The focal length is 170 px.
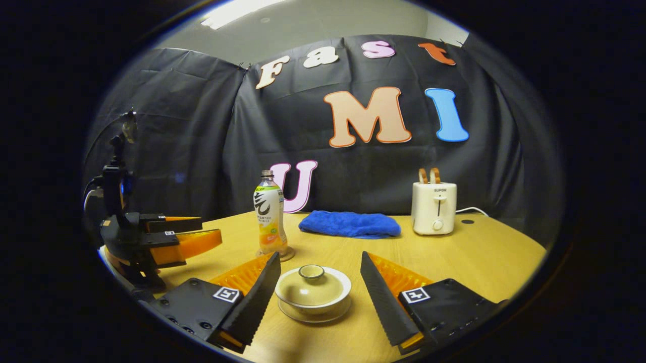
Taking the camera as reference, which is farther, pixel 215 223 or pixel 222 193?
pixel 222 193

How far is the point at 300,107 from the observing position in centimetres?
78.8

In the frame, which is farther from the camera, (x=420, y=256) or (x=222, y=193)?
(x=222, y=193)

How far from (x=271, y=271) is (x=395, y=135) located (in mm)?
689

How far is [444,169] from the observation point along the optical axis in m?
0.533

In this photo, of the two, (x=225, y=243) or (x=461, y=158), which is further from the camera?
(x=461, y=158)

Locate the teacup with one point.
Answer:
[313, 298]

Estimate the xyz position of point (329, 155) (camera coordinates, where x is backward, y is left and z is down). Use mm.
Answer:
(-747, -25, -161)

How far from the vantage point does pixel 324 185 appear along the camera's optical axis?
774mm

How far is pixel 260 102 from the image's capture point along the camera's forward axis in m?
0.917

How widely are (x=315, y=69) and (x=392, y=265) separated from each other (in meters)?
1.100

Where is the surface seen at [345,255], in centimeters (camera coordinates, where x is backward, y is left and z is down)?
(-33.5, -4.9, 18.1)

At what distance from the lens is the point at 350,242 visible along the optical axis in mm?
414

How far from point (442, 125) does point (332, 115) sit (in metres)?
0.520

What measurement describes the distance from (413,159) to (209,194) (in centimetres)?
123.5

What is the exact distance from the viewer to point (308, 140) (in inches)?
30.85

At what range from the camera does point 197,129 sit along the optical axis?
30.09 inches

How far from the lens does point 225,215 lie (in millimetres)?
1061
